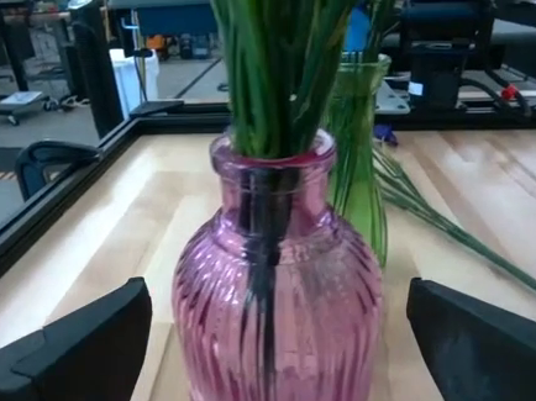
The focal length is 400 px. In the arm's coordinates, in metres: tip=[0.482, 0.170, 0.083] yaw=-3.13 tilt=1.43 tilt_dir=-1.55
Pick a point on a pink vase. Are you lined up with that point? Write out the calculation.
Pink vase: pixel (274, 310)
Spot straight below the gripper: (283, 295)
Error right in the picture: about -0.002 m
Error up in the picture: about -0.013 m
Picture right, in the arm's axes = (cos(yaw), sin(yaw)) = (cos(-3.13), sin(-3.13)) = (-1.000, -0.012)
Picture up, in the arm's axes = (-sin(yaw), cos(yaw)) = (0.012, -1.000)
Move = error right * picture right + error up * picture up = -0.002 * (-1.000, -0.012) + (-0.013) * (0.012, -1.000) = (0.002, 0.013) m
Target = tip + move = (0.482, 0.170) + (0.002, 0.013) = (0.484, 0.183) m
Length of the move = sqrt(0.002^2 + 0.013^2) = 0.013 m
Lined up (within 0.02 m)? 0.013 < 0.02, so yes
